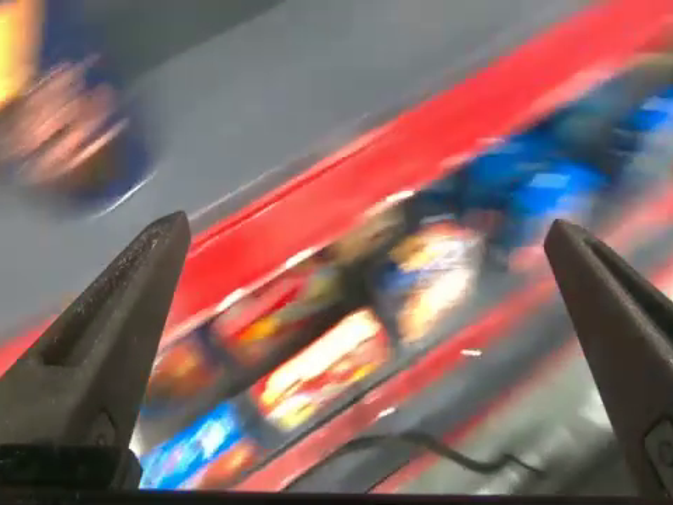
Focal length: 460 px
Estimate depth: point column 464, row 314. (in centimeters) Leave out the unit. 57.8
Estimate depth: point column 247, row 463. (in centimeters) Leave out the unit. 50.4
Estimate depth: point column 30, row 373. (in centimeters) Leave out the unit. 7.5
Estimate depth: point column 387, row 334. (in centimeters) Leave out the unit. 52.3
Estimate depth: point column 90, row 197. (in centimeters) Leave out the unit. 22.6
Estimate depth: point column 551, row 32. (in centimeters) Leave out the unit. 26.1
